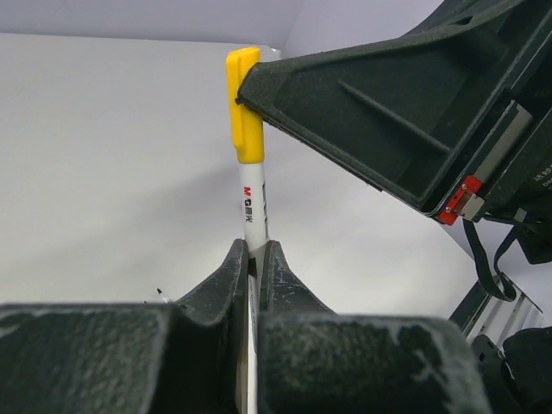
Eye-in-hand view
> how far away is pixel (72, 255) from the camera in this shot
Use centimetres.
33.9 cm
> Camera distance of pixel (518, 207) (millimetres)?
160 mm
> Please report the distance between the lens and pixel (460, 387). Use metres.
0.029 m
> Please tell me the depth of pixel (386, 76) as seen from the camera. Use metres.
0.124 m
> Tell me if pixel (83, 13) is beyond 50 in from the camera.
No
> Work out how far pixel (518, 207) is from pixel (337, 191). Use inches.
16.9 in
